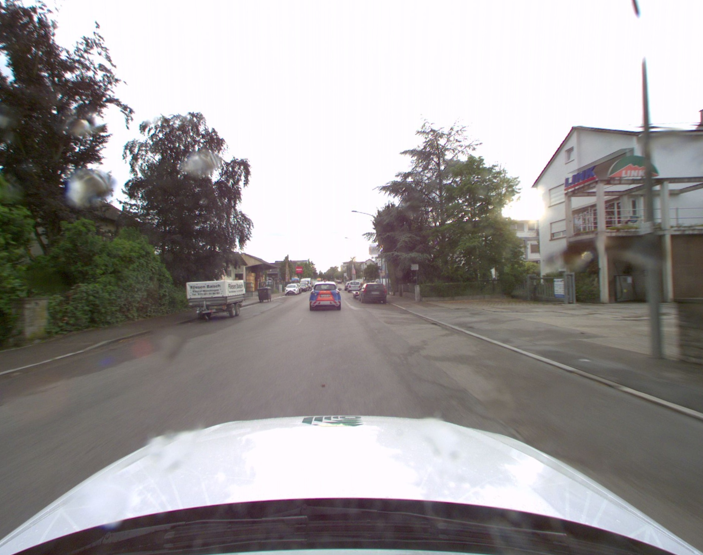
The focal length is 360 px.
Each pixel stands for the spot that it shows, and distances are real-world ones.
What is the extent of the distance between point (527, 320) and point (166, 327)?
530 inches

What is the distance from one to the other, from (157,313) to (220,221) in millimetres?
7997

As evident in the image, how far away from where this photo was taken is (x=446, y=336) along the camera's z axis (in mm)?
10323

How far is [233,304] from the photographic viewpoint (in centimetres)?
1718

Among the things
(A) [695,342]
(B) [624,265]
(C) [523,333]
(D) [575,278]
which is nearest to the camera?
(A) [695,342]

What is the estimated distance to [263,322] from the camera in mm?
14288

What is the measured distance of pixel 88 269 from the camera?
1265cm

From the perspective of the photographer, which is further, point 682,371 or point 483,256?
point 483,256

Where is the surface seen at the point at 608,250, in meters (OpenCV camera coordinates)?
(13.34, -1.39, 19.84)

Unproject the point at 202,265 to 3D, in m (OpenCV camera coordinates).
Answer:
(-9.54, -0.75, 22.28)

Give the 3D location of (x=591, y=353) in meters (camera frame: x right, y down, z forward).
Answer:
(4.76, 1.51, 7.56)

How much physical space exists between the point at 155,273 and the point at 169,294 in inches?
80.7

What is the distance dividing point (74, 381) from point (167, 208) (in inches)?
791

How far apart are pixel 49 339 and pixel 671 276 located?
2747 cm

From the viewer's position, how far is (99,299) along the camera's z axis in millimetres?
12458

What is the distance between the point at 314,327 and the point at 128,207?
81.3 feet

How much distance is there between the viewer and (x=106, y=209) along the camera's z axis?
19.5 metres

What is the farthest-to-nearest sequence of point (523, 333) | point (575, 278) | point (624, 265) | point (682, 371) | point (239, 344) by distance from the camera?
point (624, 265)
point (575, 278)
point (523, 333)
point (239, 344)
point (682, 371)

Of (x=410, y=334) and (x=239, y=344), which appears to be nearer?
(x=239, y=344)

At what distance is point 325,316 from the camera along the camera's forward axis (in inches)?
646

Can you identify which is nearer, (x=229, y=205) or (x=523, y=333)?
(x=523, y=333)

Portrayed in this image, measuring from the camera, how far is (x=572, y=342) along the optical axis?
885 centimetres

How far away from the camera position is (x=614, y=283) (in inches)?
839
